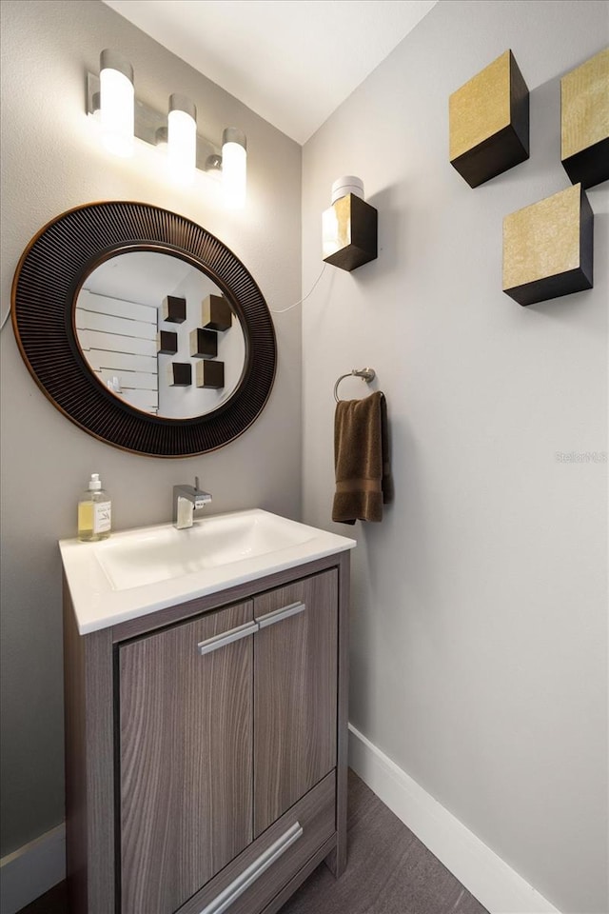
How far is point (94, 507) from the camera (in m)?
1.066
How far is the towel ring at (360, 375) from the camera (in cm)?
131.8
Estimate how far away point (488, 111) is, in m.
0.879
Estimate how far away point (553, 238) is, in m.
0.787
